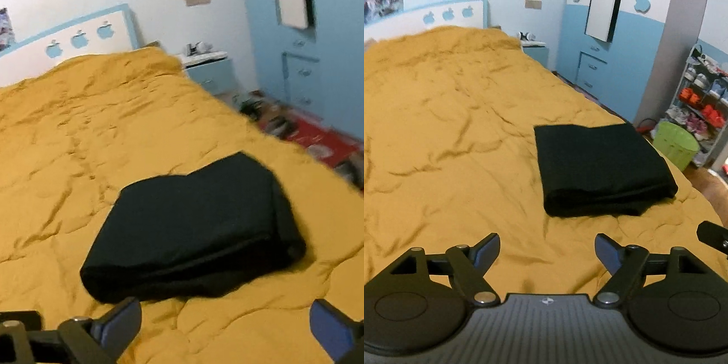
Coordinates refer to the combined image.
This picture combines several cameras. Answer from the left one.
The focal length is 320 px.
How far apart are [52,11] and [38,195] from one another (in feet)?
5.406

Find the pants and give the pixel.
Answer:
(197, 226)

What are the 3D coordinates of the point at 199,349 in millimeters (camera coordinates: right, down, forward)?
(11, 130, 233)

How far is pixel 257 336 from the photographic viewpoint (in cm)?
22.5

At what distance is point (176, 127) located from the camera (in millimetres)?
756

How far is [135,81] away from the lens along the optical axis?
136.9 cm

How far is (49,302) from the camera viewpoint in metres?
0.348

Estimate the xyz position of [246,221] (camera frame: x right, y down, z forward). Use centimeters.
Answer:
(5.9, 3.7, 29.9)

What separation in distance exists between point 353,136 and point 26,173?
1459mm

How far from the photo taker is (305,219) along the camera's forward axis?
0.347m

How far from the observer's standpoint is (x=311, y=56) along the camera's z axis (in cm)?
155.3

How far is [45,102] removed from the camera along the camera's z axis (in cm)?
137.1

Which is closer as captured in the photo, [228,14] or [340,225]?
[340,225]

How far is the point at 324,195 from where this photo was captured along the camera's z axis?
385 mm

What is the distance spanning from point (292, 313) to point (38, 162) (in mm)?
769

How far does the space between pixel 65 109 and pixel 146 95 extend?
0.379m

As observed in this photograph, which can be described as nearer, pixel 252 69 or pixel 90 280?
pixel 90 280

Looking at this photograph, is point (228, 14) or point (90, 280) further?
point (228, 14)
